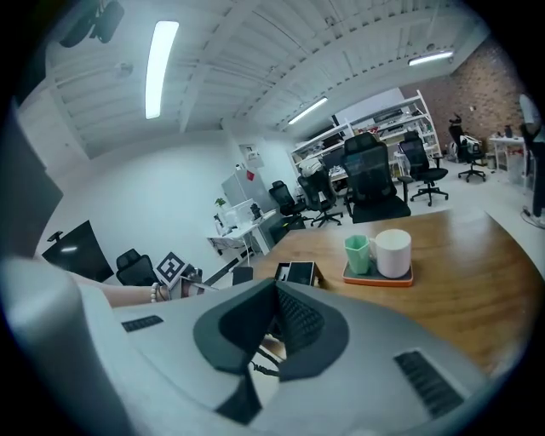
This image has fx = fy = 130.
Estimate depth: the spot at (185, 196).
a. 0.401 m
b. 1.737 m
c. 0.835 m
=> b
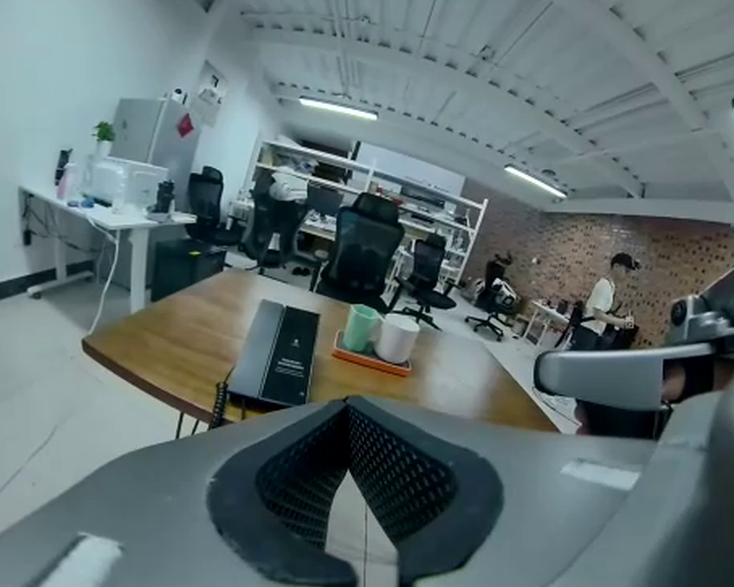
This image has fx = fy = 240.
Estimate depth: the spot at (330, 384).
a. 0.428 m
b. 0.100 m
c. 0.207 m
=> a
